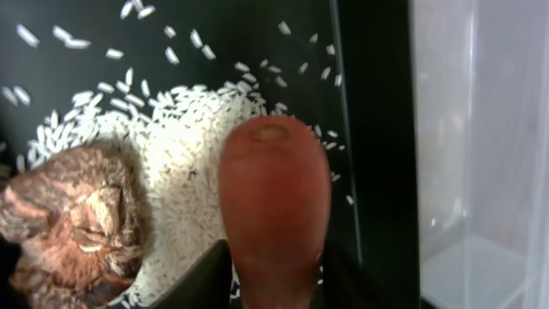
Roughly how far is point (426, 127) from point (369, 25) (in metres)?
0.106

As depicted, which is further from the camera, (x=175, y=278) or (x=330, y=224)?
(x=330, y=224)

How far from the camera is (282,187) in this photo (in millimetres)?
68

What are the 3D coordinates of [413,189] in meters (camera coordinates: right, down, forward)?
(0.076, 0.019, 0.153)

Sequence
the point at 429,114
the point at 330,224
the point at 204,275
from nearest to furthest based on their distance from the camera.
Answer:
the point at 204,275 < the point at 330,224 < the point at 429,114

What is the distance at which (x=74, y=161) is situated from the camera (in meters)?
0.092

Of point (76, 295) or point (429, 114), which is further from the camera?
point (429, 114)

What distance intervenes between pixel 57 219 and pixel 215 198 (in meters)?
0.062

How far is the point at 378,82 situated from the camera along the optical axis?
0.150m

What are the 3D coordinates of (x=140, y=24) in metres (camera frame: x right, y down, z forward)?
(-0.055, -0.053, 0.111)

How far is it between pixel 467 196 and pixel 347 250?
151mm

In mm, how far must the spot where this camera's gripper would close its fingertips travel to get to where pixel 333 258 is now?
25

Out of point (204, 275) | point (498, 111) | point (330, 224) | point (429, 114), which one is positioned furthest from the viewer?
point (498, 111)

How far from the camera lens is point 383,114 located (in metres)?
0.154

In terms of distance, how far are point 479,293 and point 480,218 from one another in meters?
0.097

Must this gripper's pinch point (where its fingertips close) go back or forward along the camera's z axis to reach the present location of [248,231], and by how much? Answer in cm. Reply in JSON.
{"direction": "back", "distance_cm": 2.2}

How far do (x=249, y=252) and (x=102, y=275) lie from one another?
64 millimetres

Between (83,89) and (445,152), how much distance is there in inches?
9.80

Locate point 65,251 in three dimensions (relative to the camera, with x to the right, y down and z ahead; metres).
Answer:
(-0.073, 0.033, 0.096)

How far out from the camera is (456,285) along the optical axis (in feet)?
0.926

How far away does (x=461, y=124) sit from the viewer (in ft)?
0.774

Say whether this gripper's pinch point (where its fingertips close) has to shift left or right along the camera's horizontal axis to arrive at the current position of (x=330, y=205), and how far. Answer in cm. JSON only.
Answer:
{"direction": "right", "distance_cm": 3.5}

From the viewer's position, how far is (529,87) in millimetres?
289

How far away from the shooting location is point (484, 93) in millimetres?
245

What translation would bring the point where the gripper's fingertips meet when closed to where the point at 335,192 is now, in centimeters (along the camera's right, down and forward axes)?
(3.9, -1.0, 8.4)

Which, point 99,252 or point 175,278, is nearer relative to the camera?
point 99,252

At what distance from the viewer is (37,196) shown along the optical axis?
87 millimetres
